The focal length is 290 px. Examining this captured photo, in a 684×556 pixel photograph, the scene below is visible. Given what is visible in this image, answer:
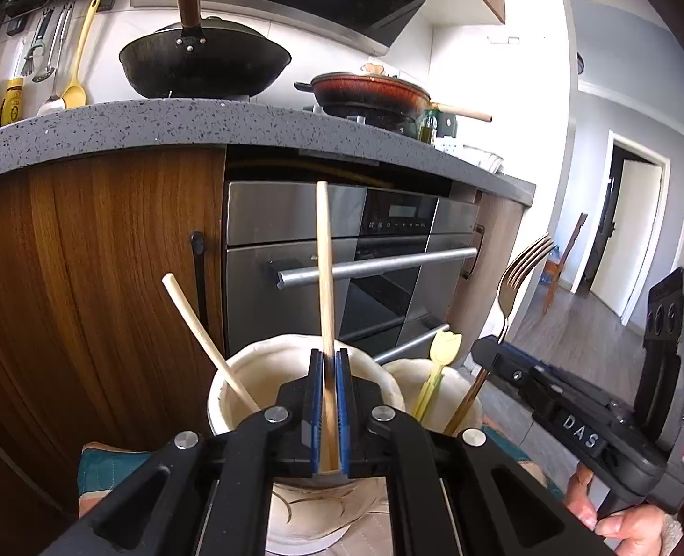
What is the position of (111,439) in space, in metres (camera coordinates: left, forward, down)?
(0.347, 0.279, 0.243)

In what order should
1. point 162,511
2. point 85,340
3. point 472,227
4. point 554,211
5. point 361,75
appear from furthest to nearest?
1. point 554,211
2. point 472,227
3. point 361,75
4. point 85,340
5. point 162,511

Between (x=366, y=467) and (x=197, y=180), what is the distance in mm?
286

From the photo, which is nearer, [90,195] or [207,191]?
[90,195]

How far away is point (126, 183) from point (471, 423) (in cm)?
34.8

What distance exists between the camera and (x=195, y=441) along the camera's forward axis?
2.38 inches

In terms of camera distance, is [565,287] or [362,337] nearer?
[362,337]

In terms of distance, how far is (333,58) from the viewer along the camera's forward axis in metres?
0.79

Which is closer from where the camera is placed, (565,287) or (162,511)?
(162,511)

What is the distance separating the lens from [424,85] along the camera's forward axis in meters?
1.08

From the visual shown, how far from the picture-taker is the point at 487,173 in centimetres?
55.9

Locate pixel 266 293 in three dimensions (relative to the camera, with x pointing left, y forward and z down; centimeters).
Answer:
(9.9, 36.8, 2.1)

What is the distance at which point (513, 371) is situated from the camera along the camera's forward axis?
0.14 metres

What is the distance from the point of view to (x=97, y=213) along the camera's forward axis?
0.20 meters

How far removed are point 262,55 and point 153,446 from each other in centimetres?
69.6

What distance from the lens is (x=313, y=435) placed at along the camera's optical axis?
72 mm

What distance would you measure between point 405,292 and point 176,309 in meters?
0.43

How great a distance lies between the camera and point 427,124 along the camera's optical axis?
35.43 inches

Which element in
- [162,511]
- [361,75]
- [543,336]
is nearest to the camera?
[162,511]

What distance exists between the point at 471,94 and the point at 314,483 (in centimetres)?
133.4

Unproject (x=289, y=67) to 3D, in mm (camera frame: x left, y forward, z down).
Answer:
(155, 728, -673)

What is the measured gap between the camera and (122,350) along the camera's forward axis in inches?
10.29

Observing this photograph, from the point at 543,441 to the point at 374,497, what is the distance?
47.11 inches
